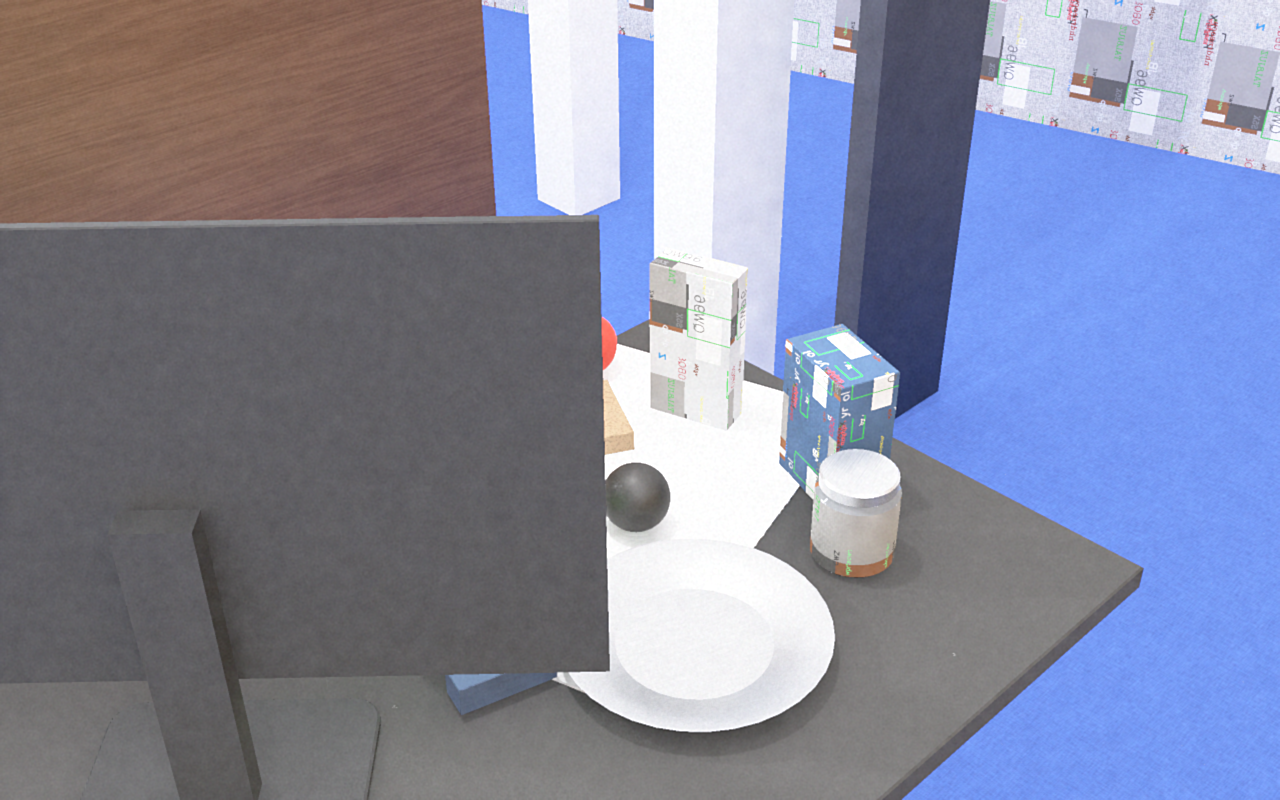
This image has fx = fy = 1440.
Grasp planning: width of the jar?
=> 8 cm.
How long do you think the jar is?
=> 12 cm.
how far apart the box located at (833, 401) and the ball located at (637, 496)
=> 20 cm.
